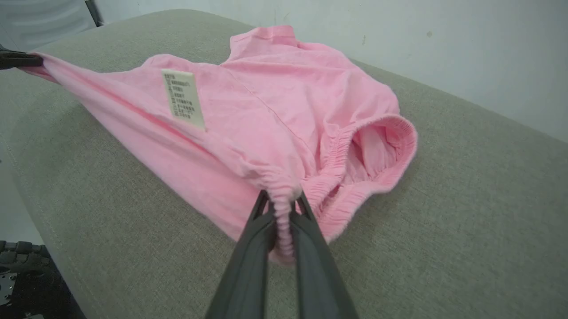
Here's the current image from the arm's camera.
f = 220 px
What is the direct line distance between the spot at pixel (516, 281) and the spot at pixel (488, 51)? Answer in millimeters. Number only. 416
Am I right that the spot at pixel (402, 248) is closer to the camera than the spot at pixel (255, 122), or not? Yes.
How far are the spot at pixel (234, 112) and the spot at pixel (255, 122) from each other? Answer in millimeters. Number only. 31
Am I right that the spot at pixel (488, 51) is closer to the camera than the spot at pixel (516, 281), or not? No.
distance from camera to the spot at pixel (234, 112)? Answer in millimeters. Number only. 240
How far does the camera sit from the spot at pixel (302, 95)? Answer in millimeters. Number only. 253
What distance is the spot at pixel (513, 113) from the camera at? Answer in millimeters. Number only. 407
